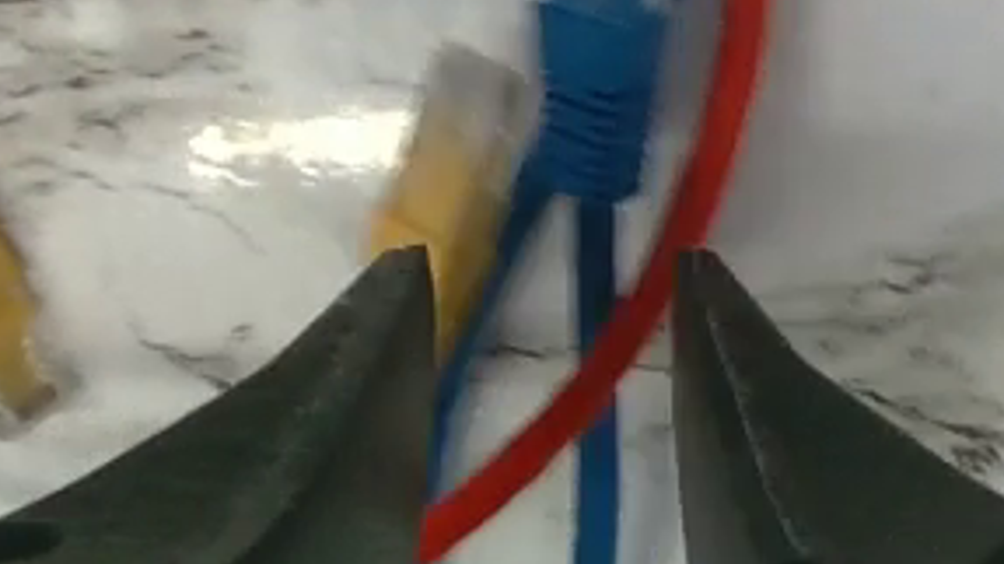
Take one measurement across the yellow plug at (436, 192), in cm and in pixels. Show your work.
Actual size ~ 1.4 cm
Endpoints: (396, 177), (498, 216)
Apparent size = sqrt((498 - 396)**2 + (216 - 177)**2) = 109 px
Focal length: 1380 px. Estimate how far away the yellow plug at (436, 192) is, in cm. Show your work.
Depth = focal length * actual size / apparent size = 1380 * 1.4 / 109 = 17.7 cm
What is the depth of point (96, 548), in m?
0.073
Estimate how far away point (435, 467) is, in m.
0.194
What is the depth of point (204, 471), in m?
0.088
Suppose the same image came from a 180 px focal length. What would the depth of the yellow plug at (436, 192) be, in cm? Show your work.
Depth = focal length * actual size / apparent size = 180 * 1.4 / 109 = 2.3 cm
